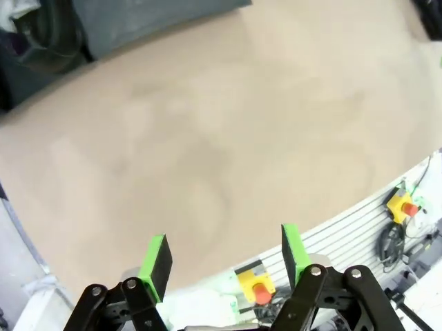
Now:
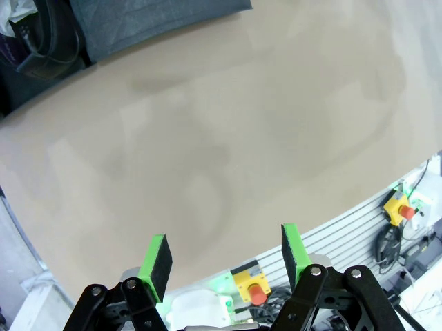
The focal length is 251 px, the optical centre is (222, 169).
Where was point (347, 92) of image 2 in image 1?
[348, 87]
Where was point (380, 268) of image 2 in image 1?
[385, 267]
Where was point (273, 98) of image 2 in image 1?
[274, 94]
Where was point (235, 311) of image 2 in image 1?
[240, 311]
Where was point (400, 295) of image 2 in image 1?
[404, 294]
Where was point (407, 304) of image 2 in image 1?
[412, 303]
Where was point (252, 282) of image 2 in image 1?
[256, 281]
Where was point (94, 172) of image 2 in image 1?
[96, 169]
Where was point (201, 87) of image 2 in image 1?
[202, 84]
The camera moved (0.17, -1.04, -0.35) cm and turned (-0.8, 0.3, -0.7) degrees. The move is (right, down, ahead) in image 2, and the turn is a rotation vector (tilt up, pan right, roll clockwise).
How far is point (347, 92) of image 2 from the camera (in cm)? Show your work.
Same point in image 1: (348, 87)
Lens distortion: too large to triangulate
Depth by eye: about 39.8 cm
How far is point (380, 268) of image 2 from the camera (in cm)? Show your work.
Same point in image 1: (385, 267)
Lens distortion: too large to triangulate
Depth by eye: about 68.5 cm
